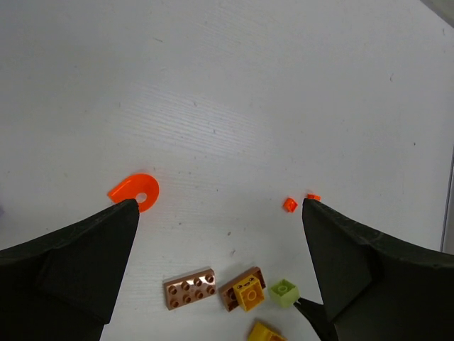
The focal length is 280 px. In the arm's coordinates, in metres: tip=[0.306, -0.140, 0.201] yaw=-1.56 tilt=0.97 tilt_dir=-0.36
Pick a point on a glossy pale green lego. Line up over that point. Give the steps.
Glossy pale green lego: at (284, 293)
Going straight down, the gripper lands at: (148, 188)
Gap right in the image ≈ 0.190 m
Gap up in the image ≈ -0.157 m
Image right, in the arm's axes = (cos(yaw), sin(yaw)) = (cos(-1.56), sin(-1.56)) = (0.011, -1.000)
Image up, in the arm's axes = (-sin(yaw), cos(yaw)) = (1.000, 0.011)
Move = gap right × image right + gap up × image up = 0.190 × (0.011, -1.000) + (-0.157) × (1.000, 0.011) = (-0.155, -0.192) m
Target = tip + move = (0.306, -0.140) + (-0.155, -0.192) = (0.151, -0.332) m
Distance to move = √((-0.155)² + (-0.192)²) = 0.247 m
Lined up before the move (within 0.02 m)? 0.247 ≥ 0.02, so no
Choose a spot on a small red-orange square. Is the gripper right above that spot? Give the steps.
Small red-orange square: at (291, 205)
Going straight down, the gripper lands at: (148, 188)
Gap right in the image ≈ 0.208 m
Gap up in the image ≈ -0.032 m
Image right, in the arm's axes = (cos(yaw), sin(yaw)) = (cos(-1.56), sin(-1.56)) = (0.011, -1.000)
Image up, in the arm's axes = (-sin(yaw), cos(yaw)) = (1.000, 0.011)
Move = gap right × image right + gap up × image up = 0.208 × (0.011, -1.000) + (-0.032) × (1.000, 0.011) = (-0.030, -0.208) m
Target = tip + move = (0.306, -0.140) + (-0.030, -0.208) = (0.276, -0.348) m
Distance to move = √((-0.030)² + (-0.208)²) = 0.210 m
Lined up (within 0.02 m)? 0.210 ≥ 0.02, so no
